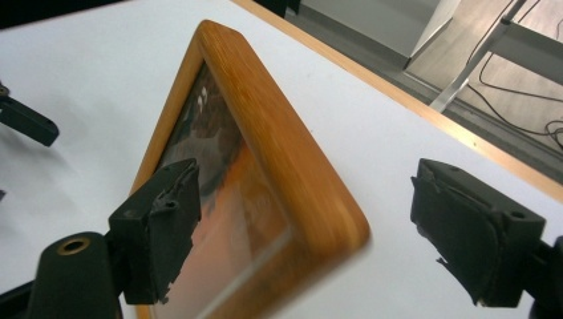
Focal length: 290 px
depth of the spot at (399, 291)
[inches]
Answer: 9 inches
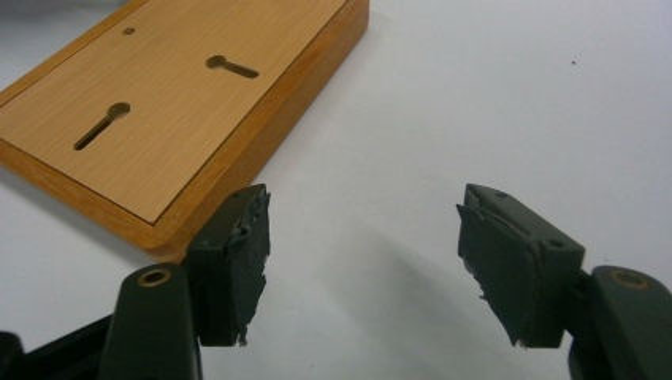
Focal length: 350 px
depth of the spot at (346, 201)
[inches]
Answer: 6 inches
